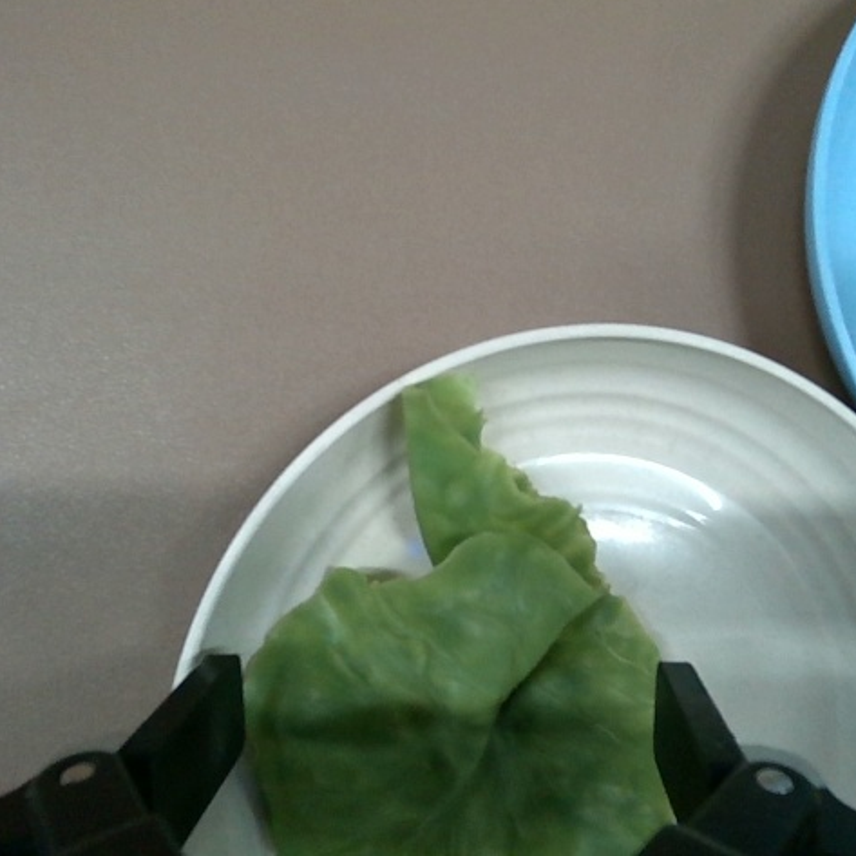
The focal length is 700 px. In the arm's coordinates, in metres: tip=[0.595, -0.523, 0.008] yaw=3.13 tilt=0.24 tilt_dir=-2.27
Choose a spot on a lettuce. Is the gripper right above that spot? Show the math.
Lettuce: at (453, 712)
Where the gripper would land: (450, 694)
Offset right in the picture ~ 0.000 m
Offset up in the picture ~ -0.002 m
Picture right, in the arm's axes = (cos(yaw), sin(yaw)) = (cos(3.13), sin(3.13)) = (-1.000, 0.012)
Picture up, in the arm's axes = (-sin(yaw), cos(yaw)) = (-0.012, -1.000)
Move = offset right * picture right + offset up * picture up = 0.000 * (-1.000, 0.012) + (-0.002) * (-0.012, -1.000) = (0.000, 0.002) m
Goal = tip + move = (0.595, -0.523) + (0.000, 0.002) = (0.595, -0.521) m
Length of the move = sqrt(0.000**2 + 0.002**2) = 0.002 m
Lined up (within 0.02 m)? 0.002 < 0.02, so yes
